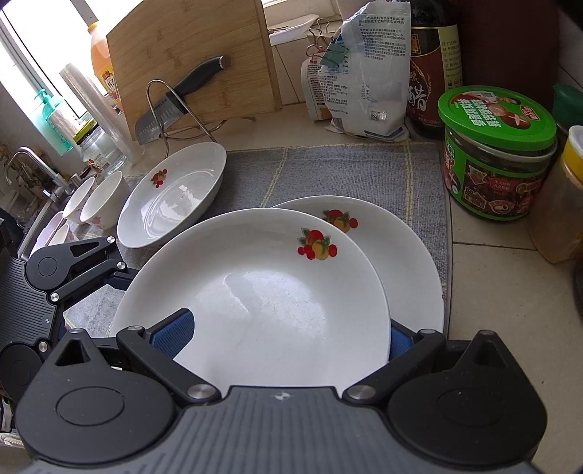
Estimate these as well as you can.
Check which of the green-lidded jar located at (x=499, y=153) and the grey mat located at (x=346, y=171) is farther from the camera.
the grey mat
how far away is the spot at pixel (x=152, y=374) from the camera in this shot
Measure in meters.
0.063 m
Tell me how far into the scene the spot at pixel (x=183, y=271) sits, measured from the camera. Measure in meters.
0.182 m
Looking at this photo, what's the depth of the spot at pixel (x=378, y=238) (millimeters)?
180 mm
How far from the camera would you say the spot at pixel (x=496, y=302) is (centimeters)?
14.2 cm
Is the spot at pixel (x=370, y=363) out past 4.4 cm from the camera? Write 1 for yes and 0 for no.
1
